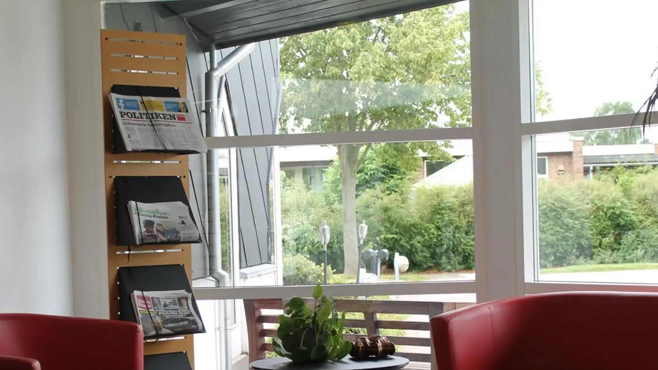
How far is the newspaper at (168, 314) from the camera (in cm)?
503.5
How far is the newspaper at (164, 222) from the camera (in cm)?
501.2
